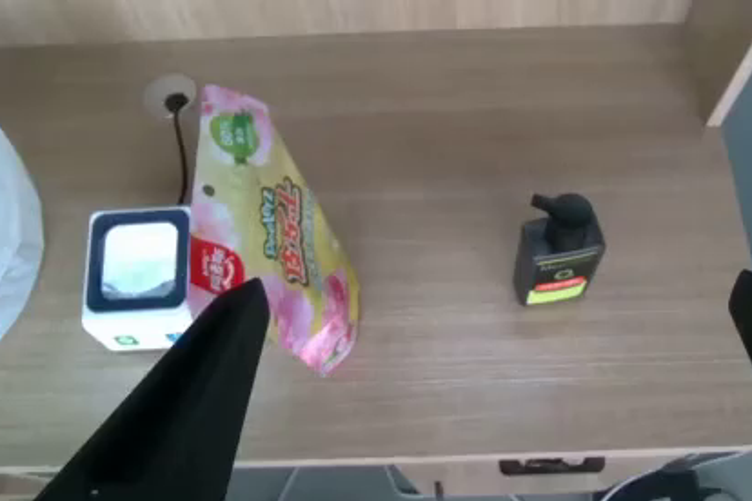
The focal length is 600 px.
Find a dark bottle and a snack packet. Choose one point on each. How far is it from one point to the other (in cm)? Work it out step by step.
Dark bottle: pixel (564, 244), depth ≈ 46.2 cm
Snack packet: pixel (260, 233), depth ≈ 39.3 cm
Gap in the image plane ≈ 21.3 cm
Depth gap = 46.2 - 39.3 = 6.9 cm
Total distance = √(gap in the image plane² + depth gap²) = √(21.3² + 6.9²) = 22.4 cm
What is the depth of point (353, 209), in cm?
56.7
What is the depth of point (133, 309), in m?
0.474
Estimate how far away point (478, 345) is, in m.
0.525
